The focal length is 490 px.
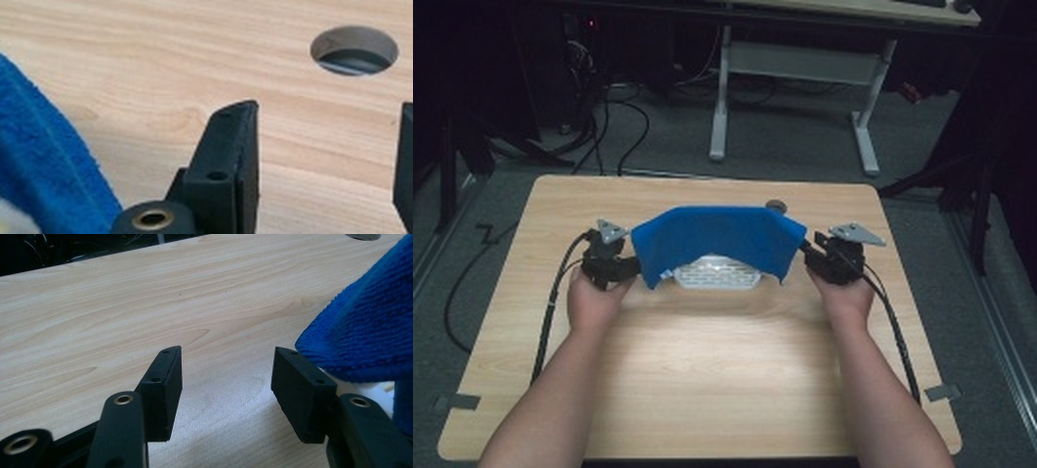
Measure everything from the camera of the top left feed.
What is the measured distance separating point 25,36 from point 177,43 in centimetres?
10.1

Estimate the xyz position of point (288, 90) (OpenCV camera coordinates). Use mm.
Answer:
(44, -14, 252)

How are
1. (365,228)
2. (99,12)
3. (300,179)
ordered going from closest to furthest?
(365,228) < (300,179) < (99,12)

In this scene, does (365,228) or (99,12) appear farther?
(99,12)

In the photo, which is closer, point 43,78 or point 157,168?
point 157,168

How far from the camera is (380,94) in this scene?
238mm

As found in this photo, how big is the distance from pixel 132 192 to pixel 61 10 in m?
0.182

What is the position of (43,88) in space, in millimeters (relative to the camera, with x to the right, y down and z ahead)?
(-88, -16, 286)

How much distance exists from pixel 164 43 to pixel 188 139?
8.7cm

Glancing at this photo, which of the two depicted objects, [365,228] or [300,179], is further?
[300,179]

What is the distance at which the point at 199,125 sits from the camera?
9.55 inches

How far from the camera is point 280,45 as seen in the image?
0.282 m

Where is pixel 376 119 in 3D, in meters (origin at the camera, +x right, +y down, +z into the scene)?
(0.082, 0.001, 0.226)

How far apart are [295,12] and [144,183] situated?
154 millimetres

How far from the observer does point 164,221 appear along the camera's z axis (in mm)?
71

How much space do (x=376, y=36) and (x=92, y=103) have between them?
162 mm

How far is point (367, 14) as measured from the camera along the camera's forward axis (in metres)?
0.293

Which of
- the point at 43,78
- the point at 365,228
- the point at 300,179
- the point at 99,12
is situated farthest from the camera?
the point at 99,12

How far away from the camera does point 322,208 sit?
194 millimetres

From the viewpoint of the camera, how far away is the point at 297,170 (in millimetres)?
211

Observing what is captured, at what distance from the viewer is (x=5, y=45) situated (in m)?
0.324

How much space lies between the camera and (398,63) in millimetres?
254

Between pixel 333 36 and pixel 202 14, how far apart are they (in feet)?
0.292
